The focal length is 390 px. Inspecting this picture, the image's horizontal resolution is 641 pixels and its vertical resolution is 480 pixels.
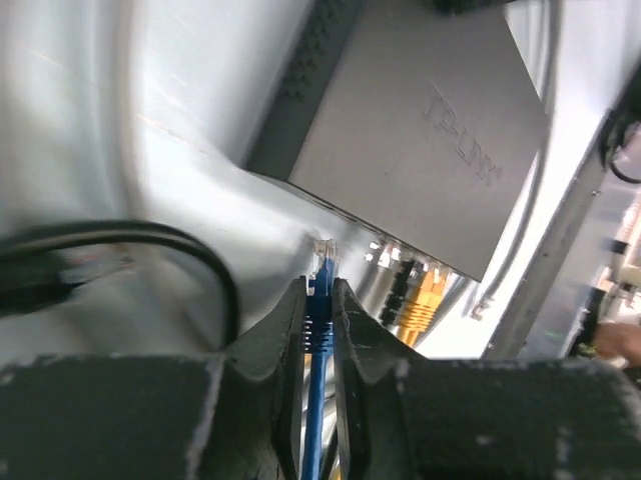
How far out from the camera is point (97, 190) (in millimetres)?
97

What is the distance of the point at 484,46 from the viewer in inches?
6.39

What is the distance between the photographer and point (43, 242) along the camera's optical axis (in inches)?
3.24

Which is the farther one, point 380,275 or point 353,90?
point 380,275

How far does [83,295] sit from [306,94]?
0.084m

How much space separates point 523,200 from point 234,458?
33.5cm

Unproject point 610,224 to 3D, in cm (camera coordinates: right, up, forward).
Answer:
(53.2, 3.5, 72.0)

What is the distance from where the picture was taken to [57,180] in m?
0.091

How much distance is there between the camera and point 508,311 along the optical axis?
15.95 inches

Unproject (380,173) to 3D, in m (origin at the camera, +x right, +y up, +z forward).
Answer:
(0.020, 0.025, 0.140)

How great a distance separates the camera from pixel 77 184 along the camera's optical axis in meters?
0.094

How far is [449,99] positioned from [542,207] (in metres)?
0.277

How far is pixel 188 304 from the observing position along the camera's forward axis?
0.413ft

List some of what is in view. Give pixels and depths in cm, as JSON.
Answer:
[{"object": "plug", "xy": [323, 262], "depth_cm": 14.9}]

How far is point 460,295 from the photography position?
27.6cm

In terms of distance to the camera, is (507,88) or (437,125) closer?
(437,125)

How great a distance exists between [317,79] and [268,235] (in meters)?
0.056
